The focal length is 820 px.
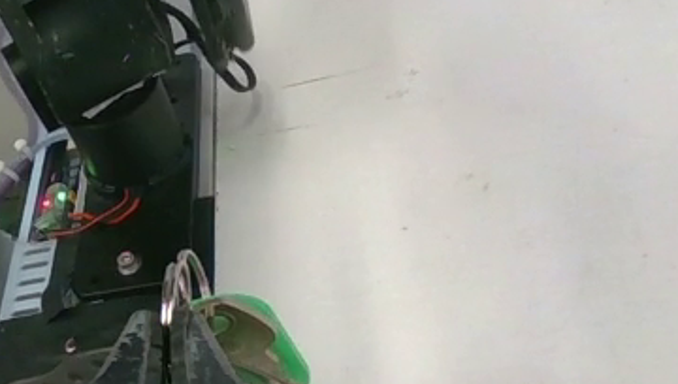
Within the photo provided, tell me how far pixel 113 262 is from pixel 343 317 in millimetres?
135

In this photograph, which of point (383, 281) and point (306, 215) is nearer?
point (383, 281)

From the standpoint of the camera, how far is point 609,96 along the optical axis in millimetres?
471

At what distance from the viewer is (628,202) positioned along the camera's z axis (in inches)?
16.59

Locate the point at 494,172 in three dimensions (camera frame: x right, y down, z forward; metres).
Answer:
(0.078, -0.010, 0.447)

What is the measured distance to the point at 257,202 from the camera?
0.459 metres

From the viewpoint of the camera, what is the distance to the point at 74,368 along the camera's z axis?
396 millimetres

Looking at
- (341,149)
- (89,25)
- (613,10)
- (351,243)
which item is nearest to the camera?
(89,25)

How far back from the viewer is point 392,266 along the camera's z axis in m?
0.415

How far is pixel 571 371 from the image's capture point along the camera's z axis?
0.363 m

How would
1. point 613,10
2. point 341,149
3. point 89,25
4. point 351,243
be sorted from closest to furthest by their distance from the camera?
1. point 89,25
2. point 351,243
3. point 341,149
4. point 613,10

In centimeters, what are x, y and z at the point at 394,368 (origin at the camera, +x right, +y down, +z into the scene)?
(2.3, 8.0, 37.6)

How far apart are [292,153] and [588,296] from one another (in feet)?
0.588

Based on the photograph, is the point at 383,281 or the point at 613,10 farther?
the point at 613,10

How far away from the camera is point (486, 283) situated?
40.0cm

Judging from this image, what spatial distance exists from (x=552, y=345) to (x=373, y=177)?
134 millimetres

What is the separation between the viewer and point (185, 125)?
49.3 centimetres

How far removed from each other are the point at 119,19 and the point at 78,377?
0.596ft

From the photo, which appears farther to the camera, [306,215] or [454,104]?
[454,104]

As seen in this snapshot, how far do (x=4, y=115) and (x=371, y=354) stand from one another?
337 mm

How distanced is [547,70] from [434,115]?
68 millimetres

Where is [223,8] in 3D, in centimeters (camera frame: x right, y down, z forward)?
(-2.2, -3.5, 15.6)

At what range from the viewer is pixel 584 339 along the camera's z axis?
0.372 meters
